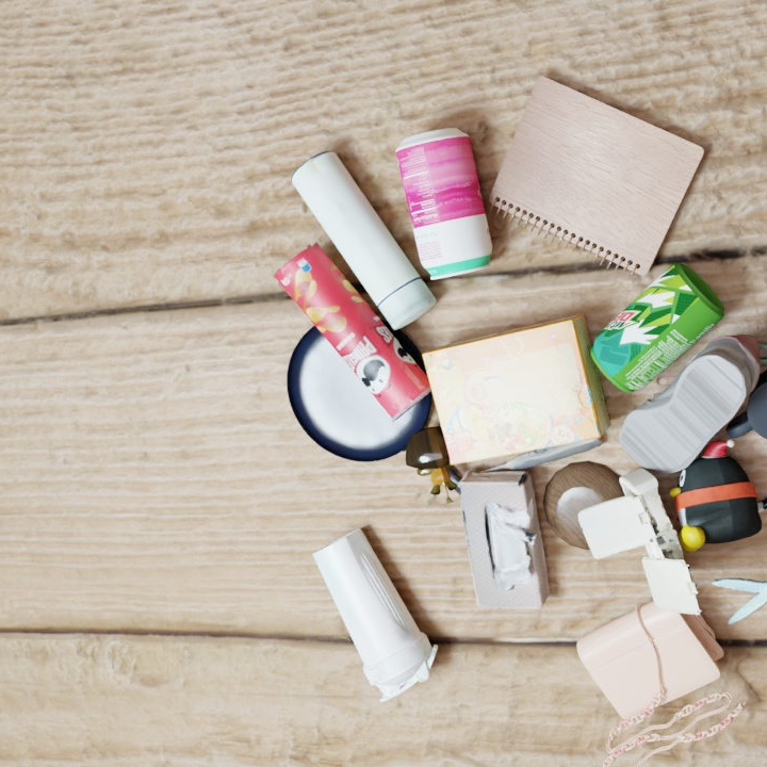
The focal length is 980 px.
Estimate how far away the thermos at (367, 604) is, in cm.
131.1
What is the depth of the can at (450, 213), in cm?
116.0
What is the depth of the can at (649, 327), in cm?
112.2
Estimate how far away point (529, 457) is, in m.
1.221
